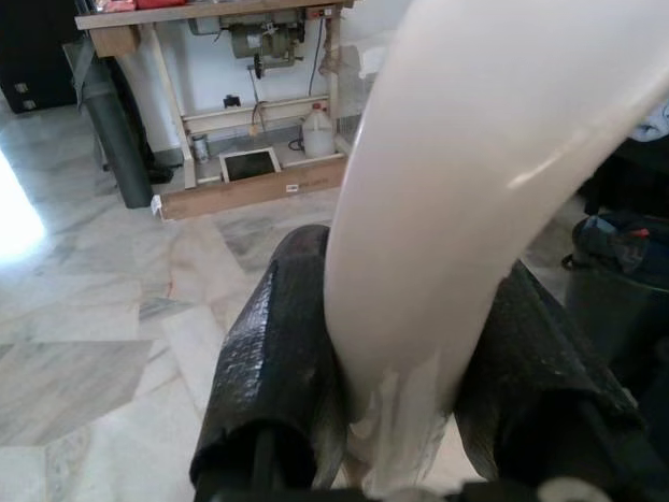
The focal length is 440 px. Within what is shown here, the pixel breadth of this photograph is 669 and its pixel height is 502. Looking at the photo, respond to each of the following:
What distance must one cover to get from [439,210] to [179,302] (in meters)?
1.296

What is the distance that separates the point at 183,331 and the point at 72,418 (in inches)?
12.17

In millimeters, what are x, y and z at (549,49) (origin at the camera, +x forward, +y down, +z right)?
(53, -25, 26)

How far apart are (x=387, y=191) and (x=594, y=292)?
1026 millimetres

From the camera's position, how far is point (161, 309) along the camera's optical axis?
1.240m

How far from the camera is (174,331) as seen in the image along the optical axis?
1164mm

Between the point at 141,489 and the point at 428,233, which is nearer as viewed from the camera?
the point at 428,233

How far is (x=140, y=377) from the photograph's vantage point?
1.044m

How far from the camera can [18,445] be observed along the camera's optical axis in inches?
36.33

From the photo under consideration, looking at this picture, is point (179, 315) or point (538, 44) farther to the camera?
point (179, 315)

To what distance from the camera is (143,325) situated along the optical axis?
1.192 meters

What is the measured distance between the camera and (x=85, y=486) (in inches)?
33.31

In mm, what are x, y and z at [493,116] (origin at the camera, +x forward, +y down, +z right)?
(56, -17, 21)

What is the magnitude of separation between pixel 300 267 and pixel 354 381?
18 millimetres

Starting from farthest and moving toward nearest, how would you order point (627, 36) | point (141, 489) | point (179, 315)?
point (179, 315), point (141, 489), point (627, 36)

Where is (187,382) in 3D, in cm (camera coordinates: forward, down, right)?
(102.5, 30.9, -34.6)

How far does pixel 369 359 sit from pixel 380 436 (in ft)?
0.060

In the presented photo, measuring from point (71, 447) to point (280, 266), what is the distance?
1.084 m

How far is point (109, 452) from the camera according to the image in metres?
0.896

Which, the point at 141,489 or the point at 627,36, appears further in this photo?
the point at 141,489

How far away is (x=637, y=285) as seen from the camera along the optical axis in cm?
85.0

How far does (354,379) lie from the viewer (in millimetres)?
64

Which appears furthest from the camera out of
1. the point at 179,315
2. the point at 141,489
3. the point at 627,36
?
the point at 179,315
